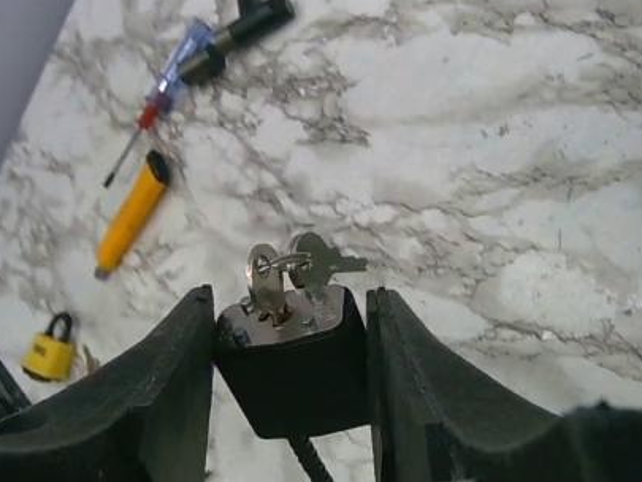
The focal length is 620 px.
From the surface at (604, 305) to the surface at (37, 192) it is sixty-five centimetres.
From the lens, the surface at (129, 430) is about seven centimetres away.
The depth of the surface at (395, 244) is forty-three centimetres.
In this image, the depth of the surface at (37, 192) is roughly seventy-five centimetres.
